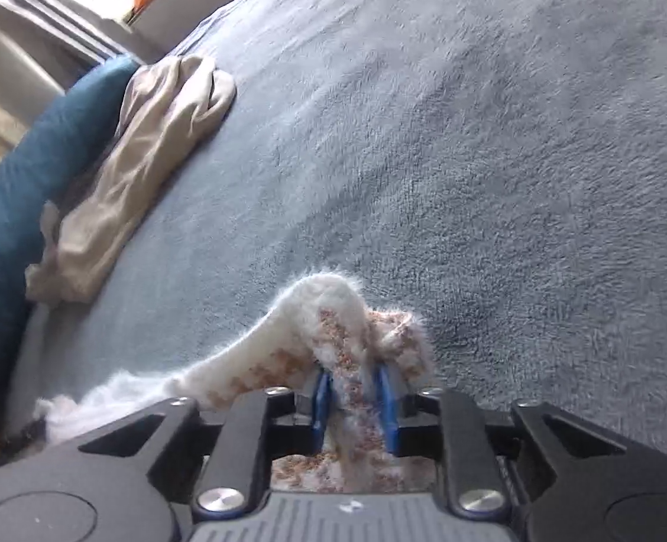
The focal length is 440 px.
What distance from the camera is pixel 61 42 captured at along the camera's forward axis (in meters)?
1.47

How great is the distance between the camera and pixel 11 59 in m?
1.42

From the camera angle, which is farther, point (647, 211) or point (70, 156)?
point (70, 156)

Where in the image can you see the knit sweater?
[336,327]

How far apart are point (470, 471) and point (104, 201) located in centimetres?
66.1

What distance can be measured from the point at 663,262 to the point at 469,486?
175 mm

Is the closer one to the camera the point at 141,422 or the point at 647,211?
the point at 141,422

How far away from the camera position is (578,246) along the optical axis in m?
0.20

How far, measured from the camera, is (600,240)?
19.6cm

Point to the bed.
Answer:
(549, 149)

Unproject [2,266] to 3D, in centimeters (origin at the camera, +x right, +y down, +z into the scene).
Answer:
(-75.6, -1.4, 80.1)

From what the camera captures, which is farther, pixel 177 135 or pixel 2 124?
pixel 2 124

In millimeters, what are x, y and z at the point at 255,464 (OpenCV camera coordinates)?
(-15, 36, 76)

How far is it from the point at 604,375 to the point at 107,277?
0.58 m

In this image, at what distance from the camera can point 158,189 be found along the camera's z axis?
562 mm

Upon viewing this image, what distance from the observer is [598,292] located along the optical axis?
18.5cm

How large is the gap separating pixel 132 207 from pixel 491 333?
20.12 inches

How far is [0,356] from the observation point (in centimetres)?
79.0

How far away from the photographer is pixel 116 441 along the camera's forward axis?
8.3cm
